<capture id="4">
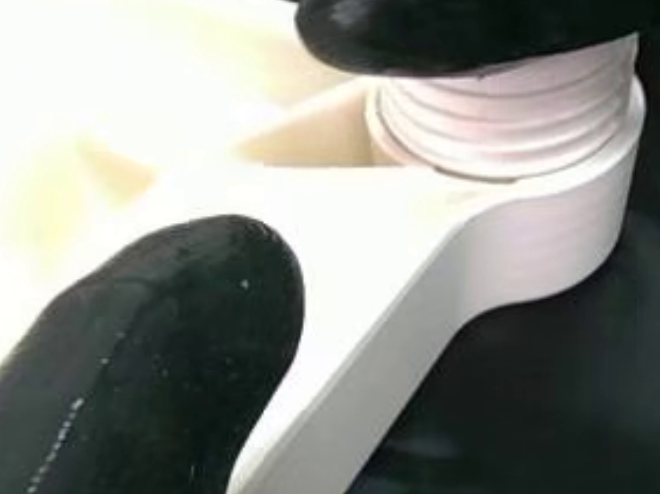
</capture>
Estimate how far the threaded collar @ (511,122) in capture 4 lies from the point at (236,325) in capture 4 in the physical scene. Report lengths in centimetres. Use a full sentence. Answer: In the real scene, the point at (236,325) in capture 4 and the threaded collar @ (511,122) in capture 4 are separated by 9.2 cm, point to point.
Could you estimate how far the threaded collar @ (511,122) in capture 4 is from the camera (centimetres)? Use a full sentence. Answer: Relative to the camera, the threaded collar @ (511,122) in capture 4 sits at a depth of 16.2 cm.
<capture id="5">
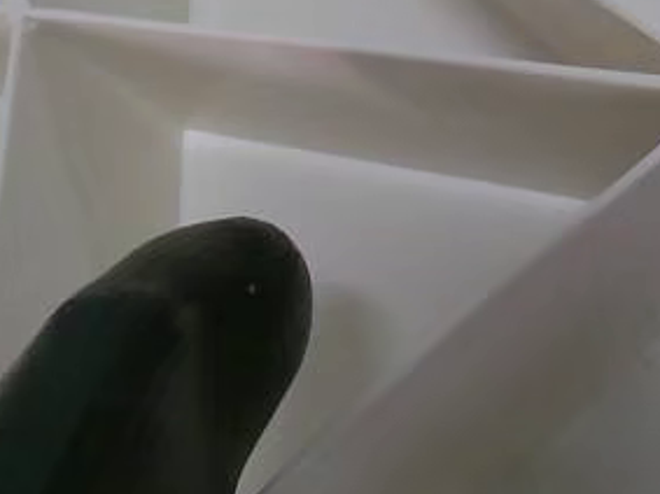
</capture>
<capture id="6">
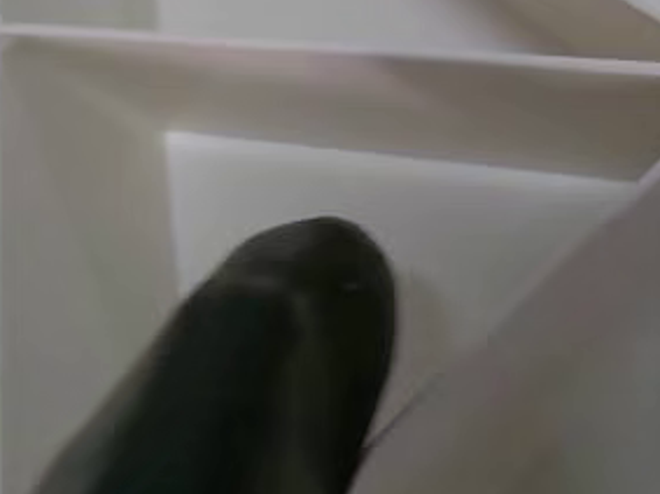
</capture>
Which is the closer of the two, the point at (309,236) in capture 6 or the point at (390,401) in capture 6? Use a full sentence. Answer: Between the point at (390,401) in capture 6 and the point at (309,236) in capture 6, the nearer to the camera turns out to be the point at (309,236) in capture 6.
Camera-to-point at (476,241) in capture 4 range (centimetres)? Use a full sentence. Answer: The point at (476,241) in capture 4 appears at a camera distance of 17.3 cm.
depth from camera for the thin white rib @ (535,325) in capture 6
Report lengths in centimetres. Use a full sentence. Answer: The camera is separated from the thin white rib @ (535,325) in capture 6 by 9.5 cm.
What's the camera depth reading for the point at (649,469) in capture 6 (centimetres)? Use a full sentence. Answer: The distance from the camera to the point at (649,469) in capture 6 comes out to 9.7 cm.
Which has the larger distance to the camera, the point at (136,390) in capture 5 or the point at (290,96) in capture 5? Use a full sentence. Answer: Of the point at (136,390) in capture 5 and the point at (290,96) in capture 5, the more distant from the viewpoint is the point at (290,96) in capture 5.
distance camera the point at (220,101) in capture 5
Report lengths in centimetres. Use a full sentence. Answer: From the lens, the point at (220,101) in capture 5 is about 13.2 cm away.
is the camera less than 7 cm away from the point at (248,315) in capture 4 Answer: no
